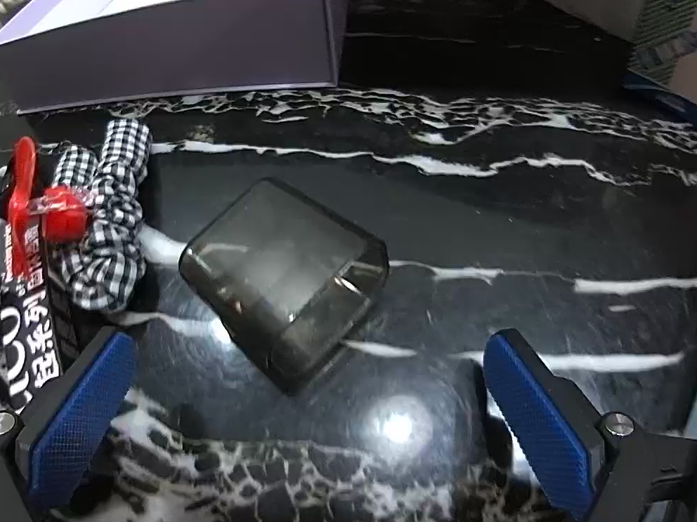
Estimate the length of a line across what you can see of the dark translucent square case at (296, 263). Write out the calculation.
True size ≈ 4.3 cm
Opposite edges: (228, 332), (343, 217)
Size in pixels = sqrt((343 - 228)^2 + (332 - 217)^2) = 163 px
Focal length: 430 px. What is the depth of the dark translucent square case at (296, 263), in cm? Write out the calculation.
Distance = focal length * true size / size in pixels = 430 * 4.3 / 163 = 11.3 cm
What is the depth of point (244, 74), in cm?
21.1
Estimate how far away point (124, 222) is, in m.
0.149
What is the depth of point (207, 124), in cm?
20.5
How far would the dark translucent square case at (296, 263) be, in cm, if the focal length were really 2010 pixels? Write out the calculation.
Distance = focal length * true size / size in pixels = 2010 * 4.3 / 163 = 53.0 cm
